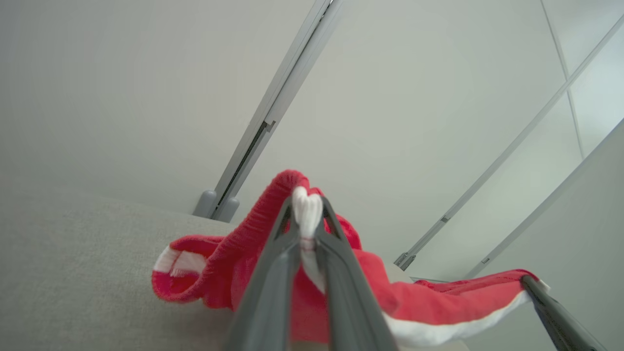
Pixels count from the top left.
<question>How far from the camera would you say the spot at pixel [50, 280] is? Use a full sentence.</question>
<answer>The range from the camera to the spot at pixel [50, 280] is 18.5 cm.</answer>
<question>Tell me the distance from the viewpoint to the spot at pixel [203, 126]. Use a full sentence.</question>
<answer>Relative to the camera, the spot at pixel [203, 126] sits at a depth of 57.3 cm.</answer>
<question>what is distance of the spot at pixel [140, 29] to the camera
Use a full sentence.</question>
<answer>The image puts the spot at pixel [140, 29] at a depth of 43.1 cm.</answer>
